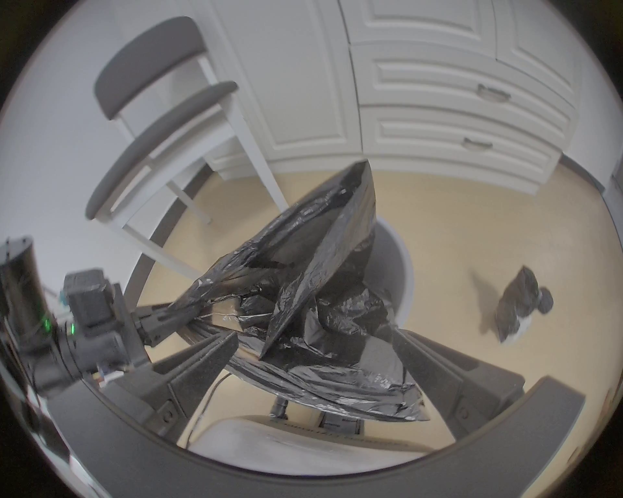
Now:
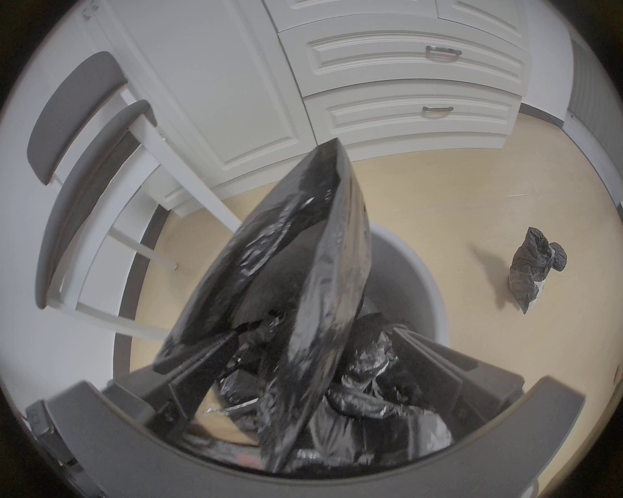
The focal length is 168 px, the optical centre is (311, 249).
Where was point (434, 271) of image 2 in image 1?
[430, 283]
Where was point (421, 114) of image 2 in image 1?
[462, 144]
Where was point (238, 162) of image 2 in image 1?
[288, 145]
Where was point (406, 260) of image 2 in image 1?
[395, 248]
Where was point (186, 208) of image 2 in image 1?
[231, 173]
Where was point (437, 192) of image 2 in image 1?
[456, 218]
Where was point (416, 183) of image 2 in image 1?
[440, 204]
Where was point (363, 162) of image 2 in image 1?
[398, 173]
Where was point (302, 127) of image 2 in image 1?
[352, 130]
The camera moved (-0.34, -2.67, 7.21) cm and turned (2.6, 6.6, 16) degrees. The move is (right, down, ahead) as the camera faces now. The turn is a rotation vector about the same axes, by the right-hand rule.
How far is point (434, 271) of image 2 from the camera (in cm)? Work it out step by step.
Same point in image 1: (430, 283)
Lens distortion: too large to triangulate
Depth by eye ≈ 32.7 cm
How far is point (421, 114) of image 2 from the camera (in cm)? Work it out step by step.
Same point in image 1: (462, 144)
Lens distortion: too large to triangulate
Depth by eye ≈ 37.0 cm
